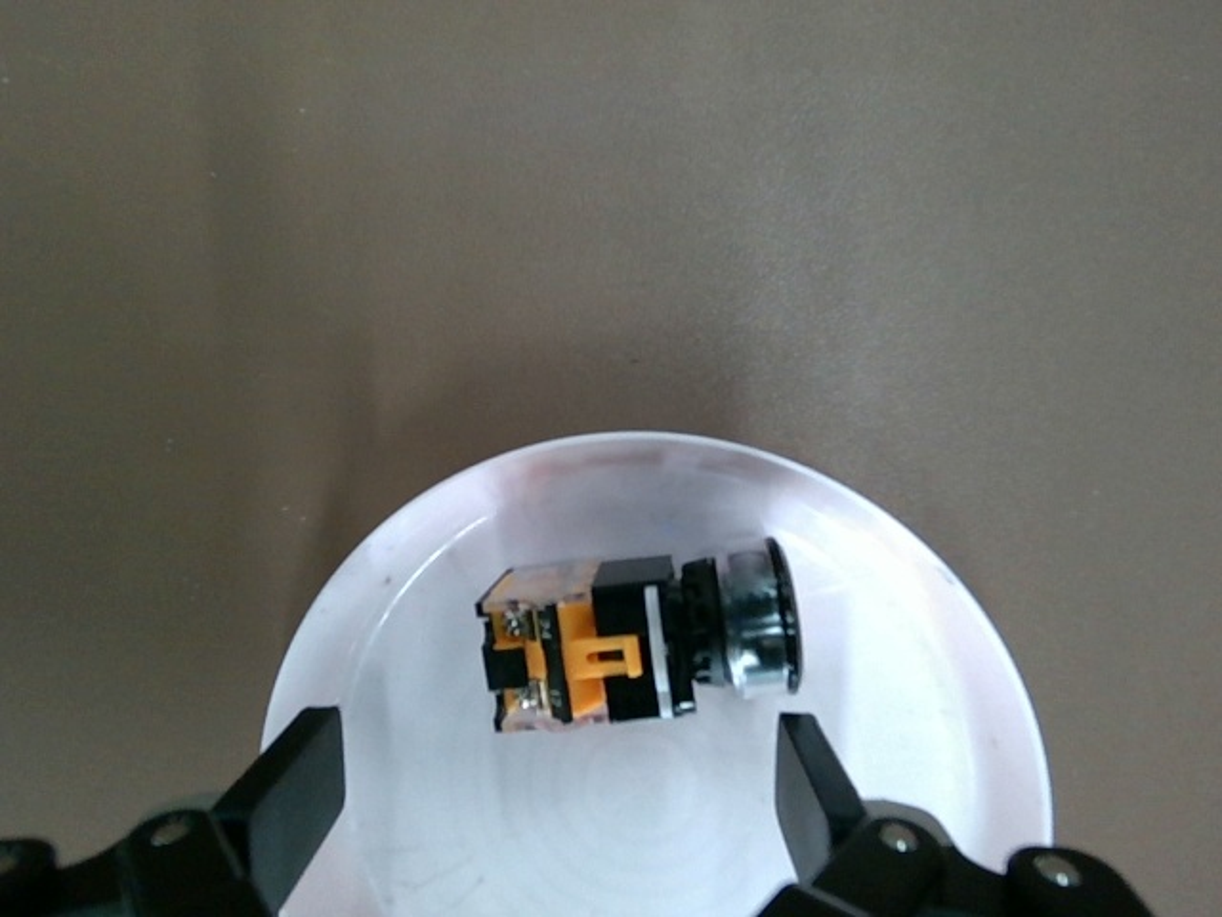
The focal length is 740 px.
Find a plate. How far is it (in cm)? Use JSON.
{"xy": [617, 820], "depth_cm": 18.9}
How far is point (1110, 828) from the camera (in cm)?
18.4
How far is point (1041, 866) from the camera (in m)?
0.097
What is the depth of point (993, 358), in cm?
17.6
